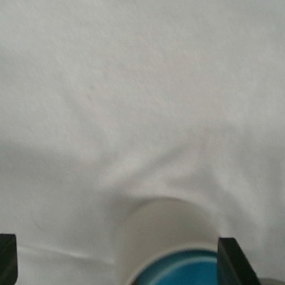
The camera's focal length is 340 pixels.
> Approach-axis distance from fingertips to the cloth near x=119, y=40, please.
10.8 cm
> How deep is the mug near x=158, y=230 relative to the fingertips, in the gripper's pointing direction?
6.7 cm
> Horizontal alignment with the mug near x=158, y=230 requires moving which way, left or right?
Right
